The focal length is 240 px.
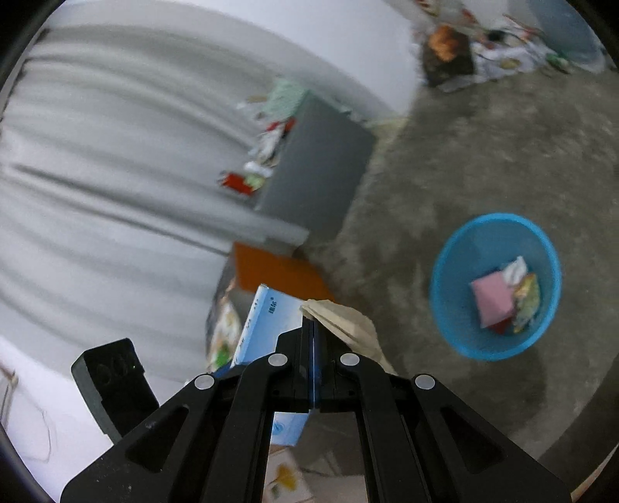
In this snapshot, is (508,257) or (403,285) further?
(403,285)

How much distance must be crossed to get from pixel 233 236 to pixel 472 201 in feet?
3.379

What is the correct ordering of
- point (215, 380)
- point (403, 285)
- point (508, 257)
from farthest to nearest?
point (403, 285) → point (508, 257) → point (215, 380)

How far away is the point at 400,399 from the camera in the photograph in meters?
0.063

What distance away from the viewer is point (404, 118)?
88.9 cm

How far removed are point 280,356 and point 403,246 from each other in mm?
740

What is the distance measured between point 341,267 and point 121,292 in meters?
1.214

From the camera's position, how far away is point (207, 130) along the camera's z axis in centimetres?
97.2

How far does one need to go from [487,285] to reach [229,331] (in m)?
0.587

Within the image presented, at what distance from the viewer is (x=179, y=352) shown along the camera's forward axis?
4.143ft

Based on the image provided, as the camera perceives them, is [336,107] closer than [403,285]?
No

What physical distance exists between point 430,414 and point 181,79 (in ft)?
4.360

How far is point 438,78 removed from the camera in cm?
59.7

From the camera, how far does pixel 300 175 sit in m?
0.911

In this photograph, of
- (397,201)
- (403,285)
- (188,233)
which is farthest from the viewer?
(188,233)

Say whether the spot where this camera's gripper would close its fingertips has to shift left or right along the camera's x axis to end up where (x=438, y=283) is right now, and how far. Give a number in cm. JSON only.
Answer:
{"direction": "right", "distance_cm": 22.4}

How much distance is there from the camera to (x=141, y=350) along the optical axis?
114.5cm

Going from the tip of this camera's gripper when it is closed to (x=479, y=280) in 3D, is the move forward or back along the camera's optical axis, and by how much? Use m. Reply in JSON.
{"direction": "forward", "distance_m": 0.300}

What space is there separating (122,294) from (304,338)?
1.426 metres

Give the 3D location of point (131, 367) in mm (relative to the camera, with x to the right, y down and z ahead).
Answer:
(-176, 107, 157)

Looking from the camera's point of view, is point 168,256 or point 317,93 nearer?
point 317,93

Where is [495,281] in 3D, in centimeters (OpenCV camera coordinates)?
(38.2, 5.5, 40.0)

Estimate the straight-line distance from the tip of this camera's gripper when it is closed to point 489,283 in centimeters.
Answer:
46.4

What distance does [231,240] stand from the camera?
1.104 meters

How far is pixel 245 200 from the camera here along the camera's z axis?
1.133m

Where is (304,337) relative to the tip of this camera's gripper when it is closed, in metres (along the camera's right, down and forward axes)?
(-0.006, -0.002, -0.032)

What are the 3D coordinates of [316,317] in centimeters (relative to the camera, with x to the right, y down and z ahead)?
(0.0, 3.0, 11.2)
